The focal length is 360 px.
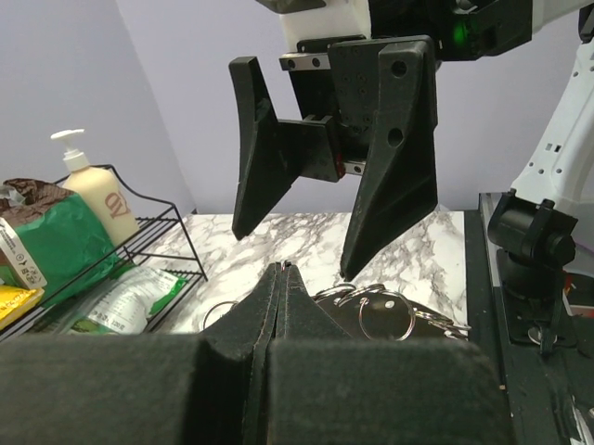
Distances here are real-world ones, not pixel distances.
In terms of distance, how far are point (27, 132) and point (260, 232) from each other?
0.47 metres

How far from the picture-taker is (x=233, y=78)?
243 mm

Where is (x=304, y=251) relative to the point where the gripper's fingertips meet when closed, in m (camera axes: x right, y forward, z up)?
(0.017, 0.581, -0.031)

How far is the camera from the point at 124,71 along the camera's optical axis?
0.81 metres

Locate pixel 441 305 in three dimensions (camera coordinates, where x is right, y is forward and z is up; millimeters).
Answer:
(207, 528, -115)

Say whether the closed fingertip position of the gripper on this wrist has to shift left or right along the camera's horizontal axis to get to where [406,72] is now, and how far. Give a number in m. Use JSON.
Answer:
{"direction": "right", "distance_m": 0.058}

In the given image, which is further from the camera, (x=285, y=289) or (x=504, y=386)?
(x=504, y=386)

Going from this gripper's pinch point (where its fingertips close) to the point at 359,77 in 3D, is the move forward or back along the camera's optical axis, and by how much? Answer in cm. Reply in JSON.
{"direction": "forward", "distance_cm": 5.5}

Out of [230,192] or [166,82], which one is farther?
[230,192]

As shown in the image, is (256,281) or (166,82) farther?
(166,82)

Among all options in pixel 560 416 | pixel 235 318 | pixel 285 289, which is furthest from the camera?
pixel 560 416

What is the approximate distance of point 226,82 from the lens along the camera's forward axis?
0.82m

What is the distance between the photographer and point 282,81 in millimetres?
781

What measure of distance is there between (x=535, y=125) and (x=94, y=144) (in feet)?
2.85

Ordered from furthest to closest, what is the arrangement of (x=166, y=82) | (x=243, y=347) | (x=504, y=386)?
(x=166, y=82)
(x=504, y=386)
(x=243, y=347)

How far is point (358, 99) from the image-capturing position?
0.21 metres

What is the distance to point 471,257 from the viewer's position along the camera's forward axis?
0.61 metres

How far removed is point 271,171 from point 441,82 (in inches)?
21.80

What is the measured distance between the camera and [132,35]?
83.4 centimetres

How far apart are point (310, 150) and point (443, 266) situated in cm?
42.6

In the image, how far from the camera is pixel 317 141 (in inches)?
10.10

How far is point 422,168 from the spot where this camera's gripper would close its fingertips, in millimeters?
111

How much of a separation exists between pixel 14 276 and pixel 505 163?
0.83 m

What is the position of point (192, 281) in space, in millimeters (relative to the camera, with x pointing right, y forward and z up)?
(-210, 714, -107)

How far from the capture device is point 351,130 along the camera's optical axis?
0.813 feet

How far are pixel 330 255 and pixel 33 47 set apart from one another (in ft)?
2.13

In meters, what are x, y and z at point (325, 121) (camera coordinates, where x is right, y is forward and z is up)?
(0.017, 0.246, 0.071)
